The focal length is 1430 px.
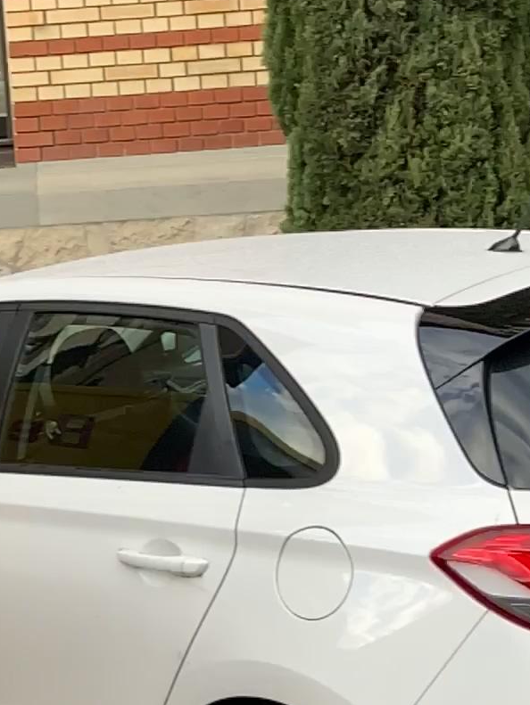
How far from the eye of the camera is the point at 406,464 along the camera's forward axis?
8.51ft

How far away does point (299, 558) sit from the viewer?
2.65 metres

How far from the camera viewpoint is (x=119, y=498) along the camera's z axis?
9.79ft

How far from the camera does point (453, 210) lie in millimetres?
4976

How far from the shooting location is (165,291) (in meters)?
3.09

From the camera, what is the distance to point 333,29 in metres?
4.95

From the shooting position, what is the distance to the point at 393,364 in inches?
106

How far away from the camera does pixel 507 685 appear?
239cm

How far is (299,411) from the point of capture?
2780 mm
